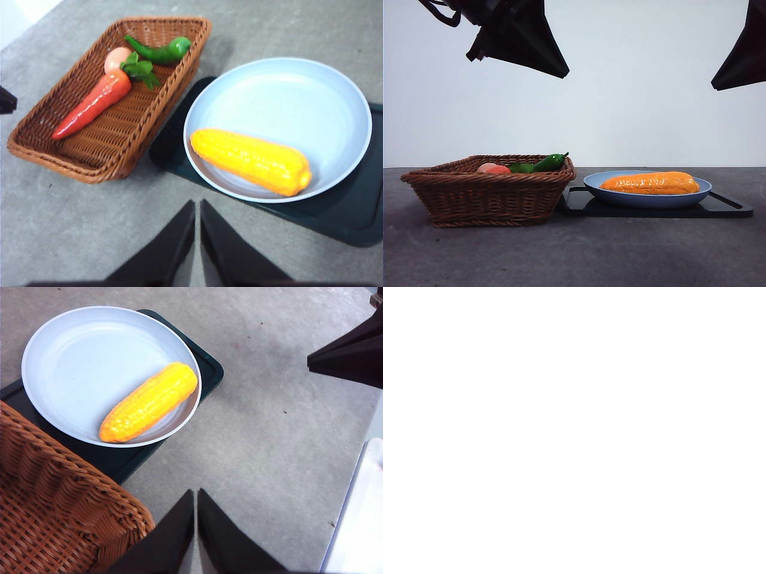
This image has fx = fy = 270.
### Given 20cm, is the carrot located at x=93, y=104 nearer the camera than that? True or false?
False.

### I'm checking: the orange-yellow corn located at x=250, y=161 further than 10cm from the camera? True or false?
True.

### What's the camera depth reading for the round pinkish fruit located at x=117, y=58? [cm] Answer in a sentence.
It's 41.7cm away.

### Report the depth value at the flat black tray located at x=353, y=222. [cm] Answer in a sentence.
The camera is 24.1cm from the flat black tray located at x=353, y=222.

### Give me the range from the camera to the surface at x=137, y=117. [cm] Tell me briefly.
About 38.7cm from the camera.

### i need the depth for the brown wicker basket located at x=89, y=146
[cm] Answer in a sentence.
The camera is 37.4cm from the brown wicker basket located at x=89, y=146.

